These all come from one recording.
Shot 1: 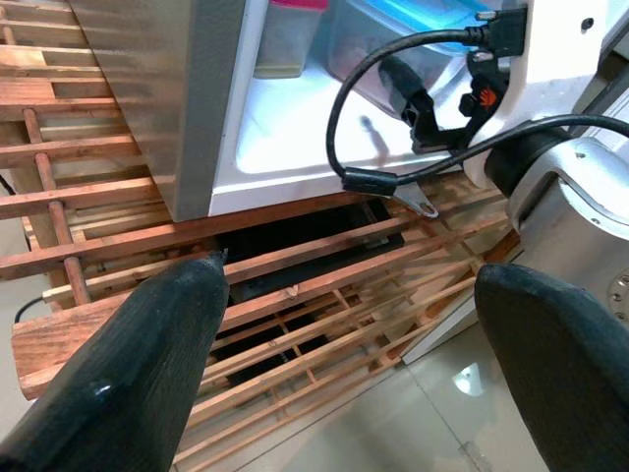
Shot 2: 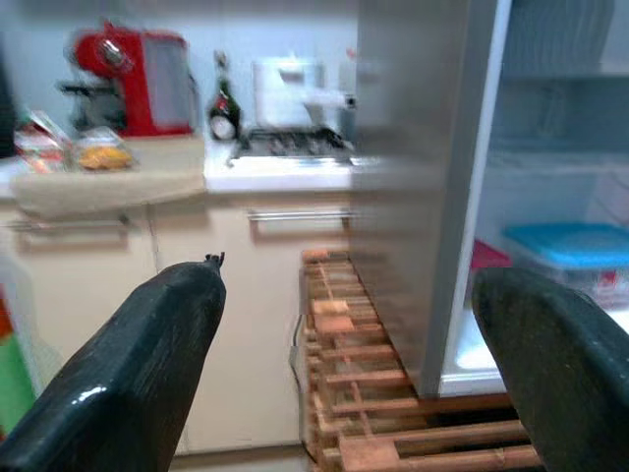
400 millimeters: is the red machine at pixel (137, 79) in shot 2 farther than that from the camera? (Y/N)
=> Y
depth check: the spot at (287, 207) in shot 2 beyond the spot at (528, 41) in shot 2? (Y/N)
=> Y
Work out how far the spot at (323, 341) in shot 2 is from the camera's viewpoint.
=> 554 millimeters
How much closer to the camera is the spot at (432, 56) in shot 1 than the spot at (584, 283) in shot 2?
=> 183 millimeters
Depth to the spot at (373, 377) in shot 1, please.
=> 906 millimeters
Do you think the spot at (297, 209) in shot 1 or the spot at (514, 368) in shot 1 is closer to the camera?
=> the spot at (514, 368) in shot 1
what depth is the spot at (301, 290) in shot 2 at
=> 837 millimeters
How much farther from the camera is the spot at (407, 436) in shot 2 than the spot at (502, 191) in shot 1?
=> 145 millimeters
